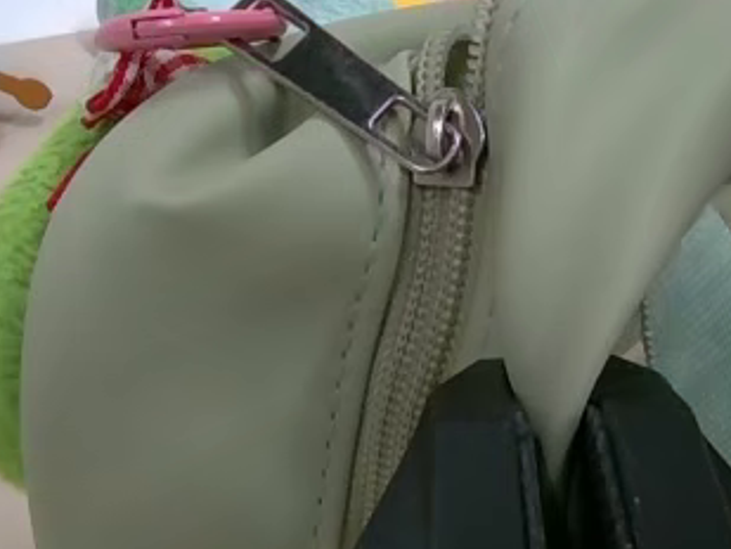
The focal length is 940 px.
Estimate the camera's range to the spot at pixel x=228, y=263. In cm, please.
Its depth is about 11 cm.
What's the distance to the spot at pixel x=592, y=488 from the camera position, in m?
Maybe 0.07 m.
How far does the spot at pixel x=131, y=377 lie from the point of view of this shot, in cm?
It's 12 cm away.
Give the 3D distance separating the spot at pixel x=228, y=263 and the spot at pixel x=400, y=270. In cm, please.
That's roughly 2 cm.
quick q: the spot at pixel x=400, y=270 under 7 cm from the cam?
no
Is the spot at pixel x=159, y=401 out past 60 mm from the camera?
yes
